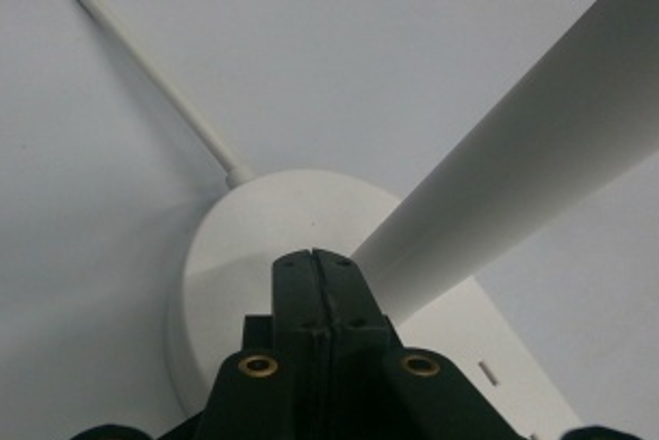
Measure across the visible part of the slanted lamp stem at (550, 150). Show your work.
True size: about 2.1 cm
Opposite edges: (511, 91), (582, 197)
Size in pixels = sqrt((582 - 511)^2 + (197 - 91)^2) = 128 px
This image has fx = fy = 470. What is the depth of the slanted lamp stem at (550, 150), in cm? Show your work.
Distance from the camera = focal length * true size / size in pixels = 470 * 2.1 / 128 = 7.7 cm
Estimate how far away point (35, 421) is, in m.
0.124
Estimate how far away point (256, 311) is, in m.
0.125
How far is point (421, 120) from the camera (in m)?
0.241
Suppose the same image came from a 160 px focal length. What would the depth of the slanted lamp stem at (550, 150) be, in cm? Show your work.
Distance from the camera = focal length * true size / size in pixels = 160 * 2.1 / 128 = 2.6 cm
